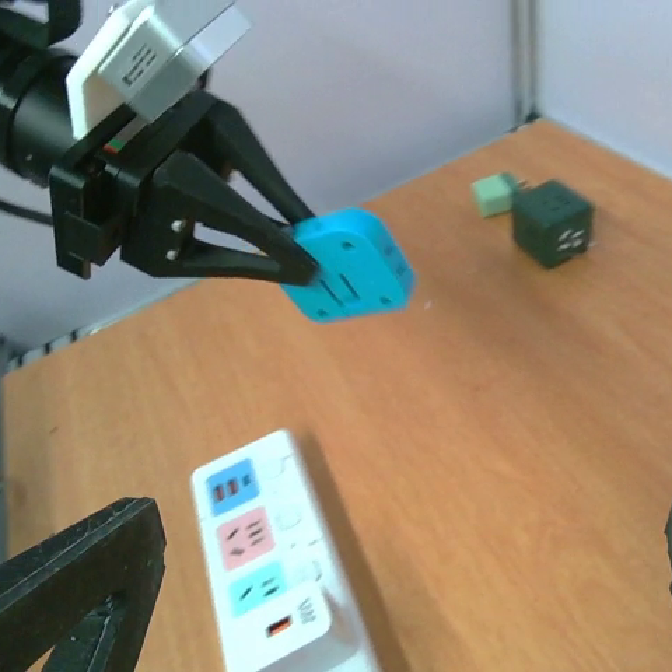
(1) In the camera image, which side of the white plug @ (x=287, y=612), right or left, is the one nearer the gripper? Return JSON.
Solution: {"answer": "right"}
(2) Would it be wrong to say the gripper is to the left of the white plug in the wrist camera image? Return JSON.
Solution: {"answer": "yes"}
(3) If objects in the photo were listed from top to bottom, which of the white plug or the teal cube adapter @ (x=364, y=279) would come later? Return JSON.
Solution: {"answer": "the white plug"}
